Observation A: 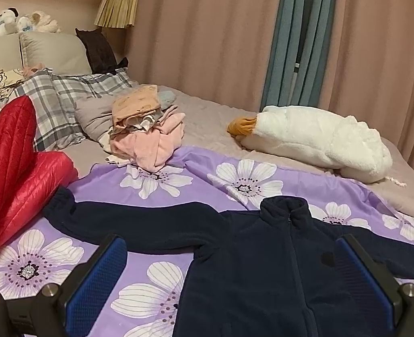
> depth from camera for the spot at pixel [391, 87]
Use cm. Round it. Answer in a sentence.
The estimated depth of the spot at pixel [391, 87] from the camera is 117 cm.
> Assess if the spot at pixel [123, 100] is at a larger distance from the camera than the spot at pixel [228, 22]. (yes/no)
No.
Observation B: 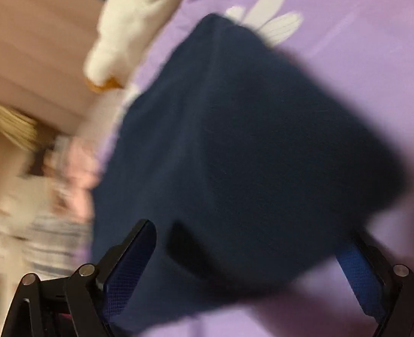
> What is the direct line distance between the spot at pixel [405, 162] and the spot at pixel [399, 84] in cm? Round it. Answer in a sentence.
The spot at pixel [399, 84] lies at a distance from the spot at pixel [405, 162] of about 4 cm.
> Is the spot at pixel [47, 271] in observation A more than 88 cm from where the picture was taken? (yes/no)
No.
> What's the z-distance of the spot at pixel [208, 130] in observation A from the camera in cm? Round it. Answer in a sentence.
The distance between the lens and the spot at pixel [208, 130] in observation A is 104 cm.
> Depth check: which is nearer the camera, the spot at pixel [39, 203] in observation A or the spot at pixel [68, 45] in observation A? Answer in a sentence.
When the spot at pixel [39, 203] in observation A and the spot at pixel [68, 45] in observation A are compared by distance to the camera, the closer is the spot at pixel [39, 203] in observation A.
